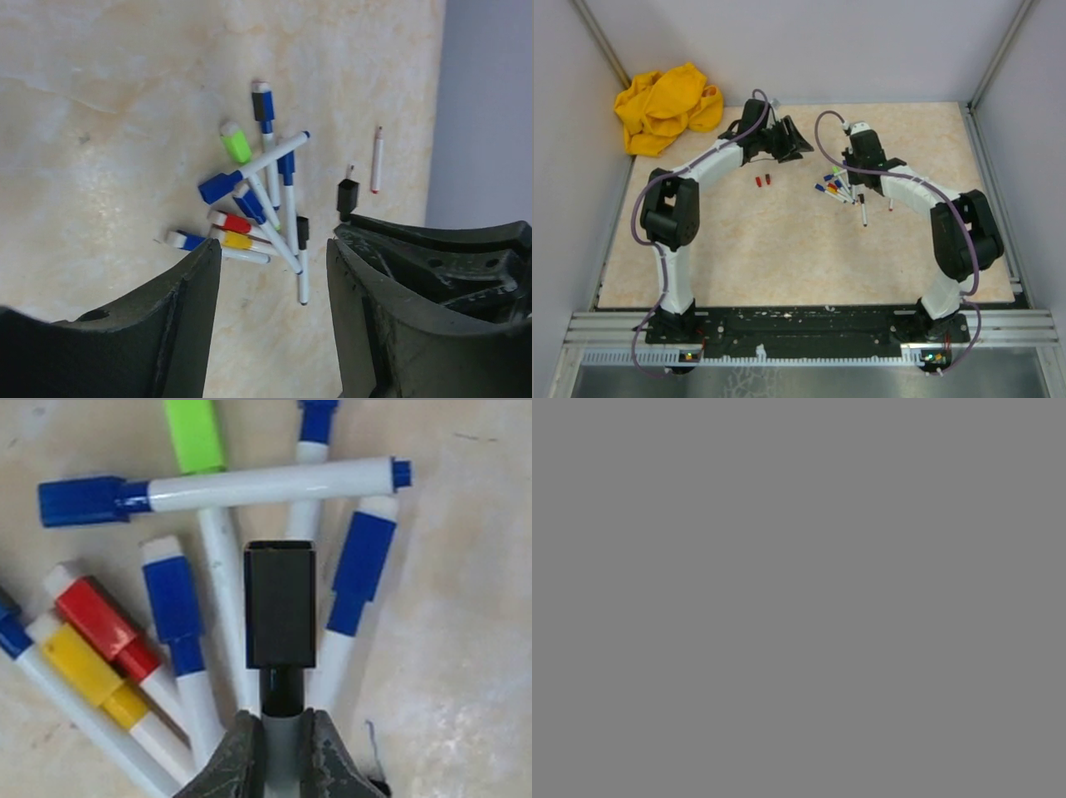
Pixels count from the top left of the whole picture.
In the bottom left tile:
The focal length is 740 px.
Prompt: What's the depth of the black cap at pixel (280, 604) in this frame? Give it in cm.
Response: It's about 13.4 cm away.

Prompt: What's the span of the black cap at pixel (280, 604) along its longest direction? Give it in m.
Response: around 0.033 m

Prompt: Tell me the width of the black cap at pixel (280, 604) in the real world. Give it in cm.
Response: 1.2 cm or so.

